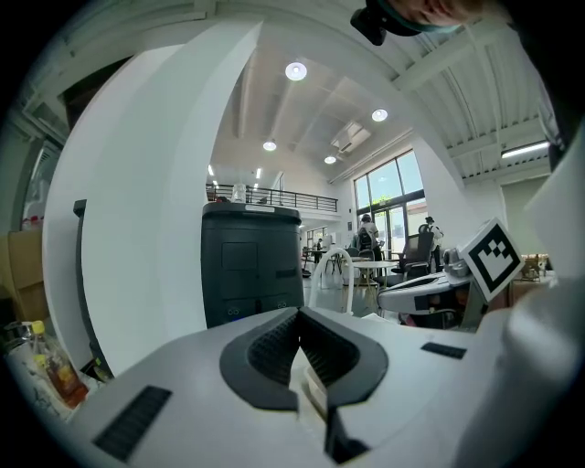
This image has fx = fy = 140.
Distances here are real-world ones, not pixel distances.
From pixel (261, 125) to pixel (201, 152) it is 5.75 m.
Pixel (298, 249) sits 0.74 m from the camera.
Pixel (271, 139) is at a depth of 4.69 m.
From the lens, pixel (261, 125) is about 4.31 m away.
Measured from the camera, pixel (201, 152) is 0.30 m away.
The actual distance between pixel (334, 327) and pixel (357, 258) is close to 1.88 m.
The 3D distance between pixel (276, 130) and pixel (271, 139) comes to 0.40 m.
